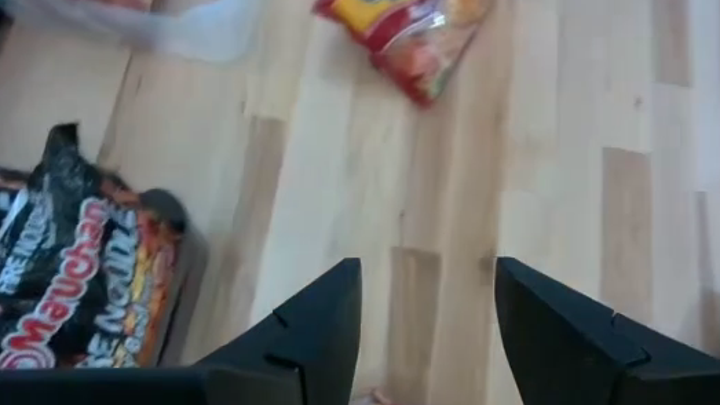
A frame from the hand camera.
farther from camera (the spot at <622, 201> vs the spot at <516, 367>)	The spot at <622, 201>
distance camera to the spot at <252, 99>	14.2 inches
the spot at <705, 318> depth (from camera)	13.6 inches
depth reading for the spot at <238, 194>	13.5 inches
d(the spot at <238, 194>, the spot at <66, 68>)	6.6 inches
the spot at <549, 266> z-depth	13.6 inches
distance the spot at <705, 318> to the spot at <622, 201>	4.5 inches
